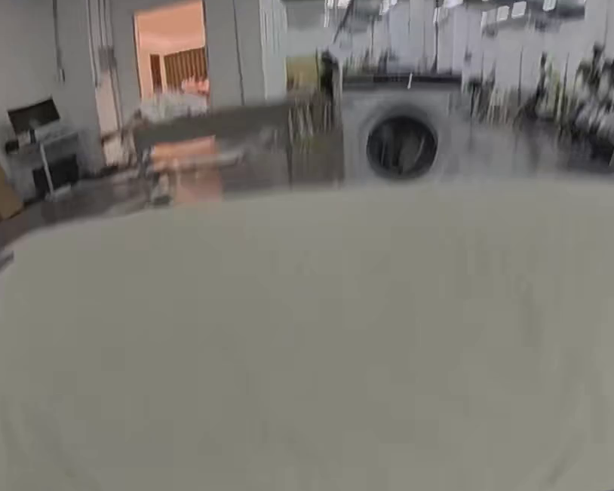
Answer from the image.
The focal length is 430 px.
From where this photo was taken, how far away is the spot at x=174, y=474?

26.5 cm

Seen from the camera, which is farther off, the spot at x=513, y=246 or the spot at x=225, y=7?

the spot at x=225, y=7

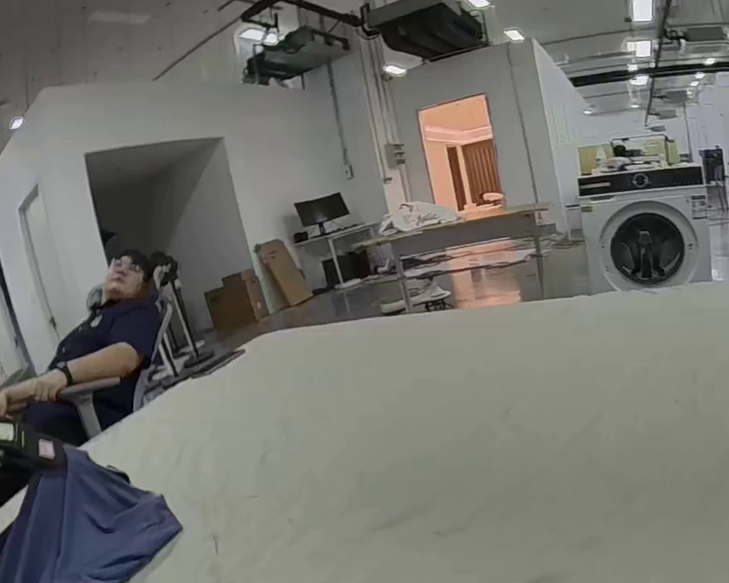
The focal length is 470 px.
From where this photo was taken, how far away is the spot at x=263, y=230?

626.6 cm

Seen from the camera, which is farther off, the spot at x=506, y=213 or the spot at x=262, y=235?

the spot at x=262, y=235

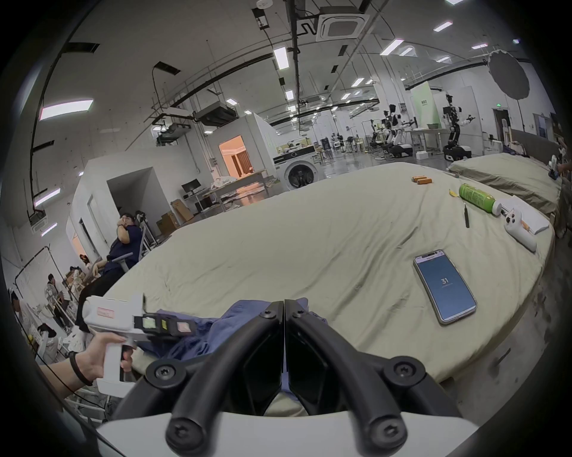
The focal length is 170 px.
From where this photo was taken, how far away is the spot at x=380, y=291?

25.2 cm

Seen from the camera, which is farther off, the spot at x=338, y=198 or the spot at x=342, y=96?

the spot at x=342, y=96

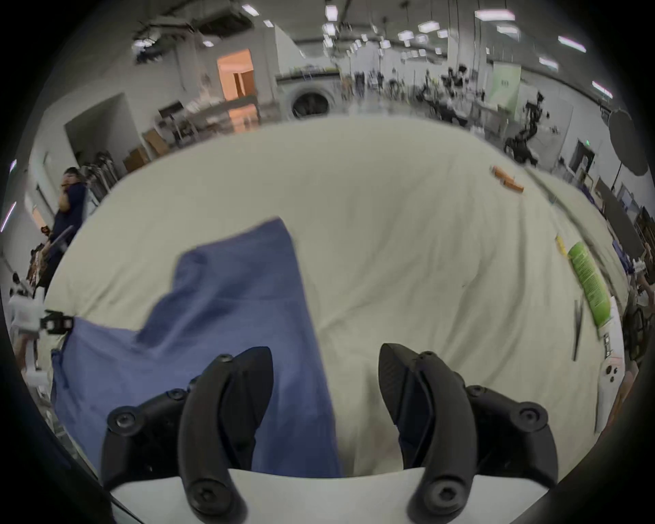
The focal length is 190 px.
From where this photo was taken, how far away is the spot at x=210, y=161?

43.6 cm

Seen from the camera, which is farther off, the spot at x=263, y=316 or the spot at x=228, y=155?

the spot at x=228, y=155

